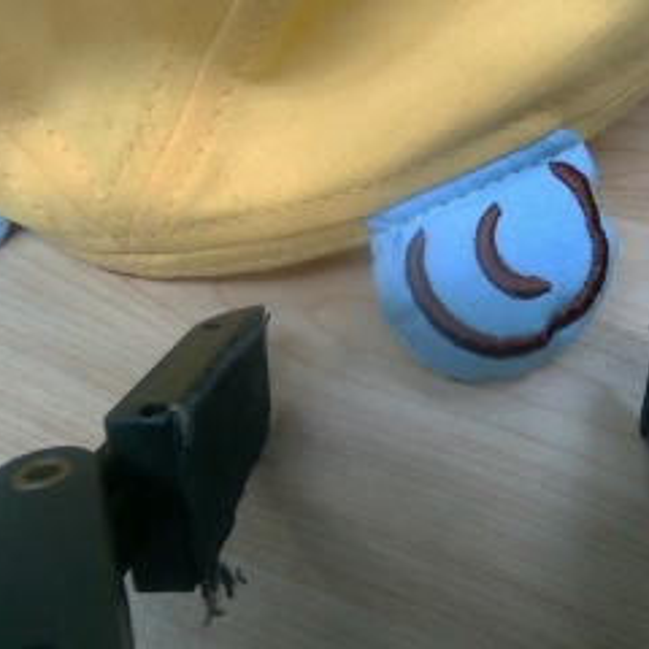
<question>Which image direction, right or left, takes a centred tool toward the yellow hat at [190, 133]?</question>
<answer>left</answer>
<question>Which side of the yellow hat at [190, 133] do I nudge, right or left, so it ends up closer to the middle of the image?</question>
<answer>left</answer>
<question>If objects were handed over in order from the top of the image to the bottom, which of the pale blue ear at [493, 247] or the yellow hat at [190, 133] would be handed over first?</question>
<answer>the yellow hat</answer>
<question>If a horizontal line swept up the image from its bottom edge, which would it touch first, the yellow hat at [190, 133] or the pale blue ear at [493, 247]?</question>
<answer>the pale blue ear</answer>
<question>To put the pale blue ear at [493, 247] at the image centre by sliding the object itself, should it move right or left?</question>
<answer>left</answer>
